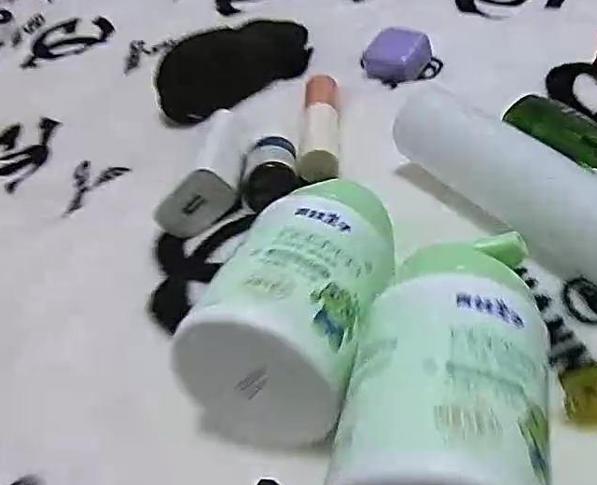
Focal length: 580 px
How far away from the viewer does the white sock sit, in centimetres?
I don't see a white sock.
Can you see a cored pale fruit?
No
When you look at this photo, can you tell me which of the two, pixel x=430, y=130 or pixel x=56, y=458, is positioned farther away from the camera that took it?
I think pixel x=430, y=130.
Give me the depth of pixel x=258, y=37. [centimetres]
The camera is 32.7 centimeters from pixel x=258, y=37.
